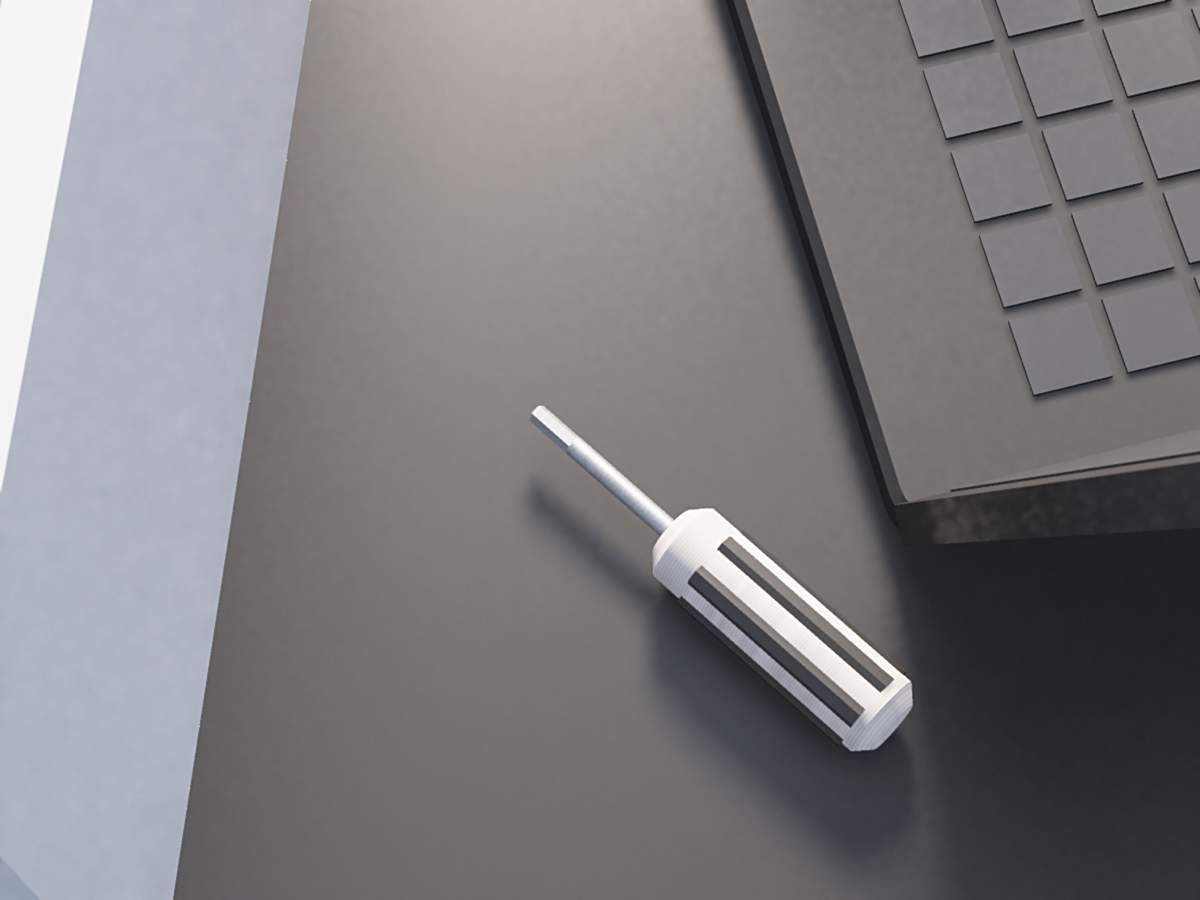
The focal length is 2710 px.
Give me the range from the camera to the screwdriver at (762, 612).
A: 0.265 metres
B: 0.074 metres
C: 0.140 metres
D: 0.500 metres
D
I'm trying to figure out if the point at (1160, 443) or the point at (887, 183) is closer to the camera. Which?
A: the point at (1160, 443)
B: the point at (887, 183)
A
Find the distance between the point at (792, 42) and the camera.
A: 0.306 metres
B: 0.549 metres
B
